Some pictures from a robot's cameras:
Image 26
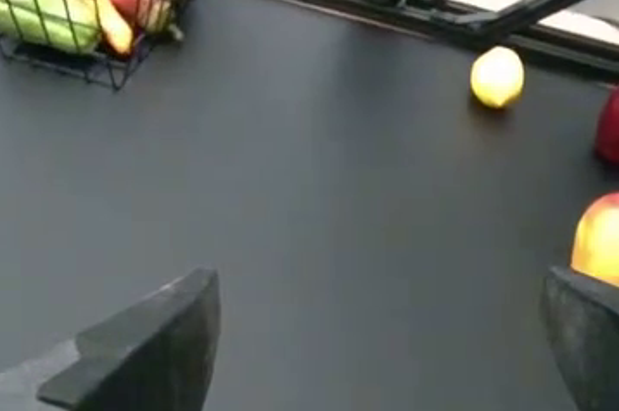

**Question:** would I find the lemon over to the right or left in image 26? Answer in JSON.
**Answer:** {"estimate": "right"}

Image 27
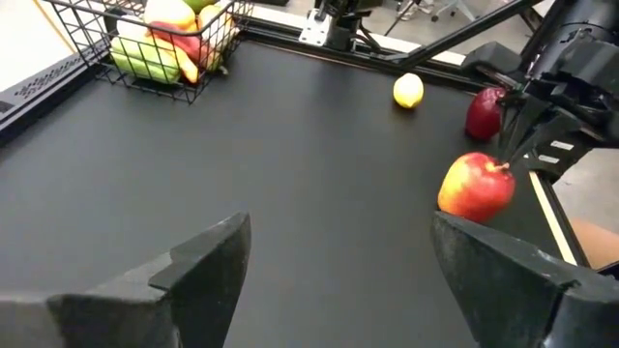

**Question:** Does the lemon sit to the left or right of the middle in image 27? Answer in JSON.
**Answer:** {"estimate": "right"}

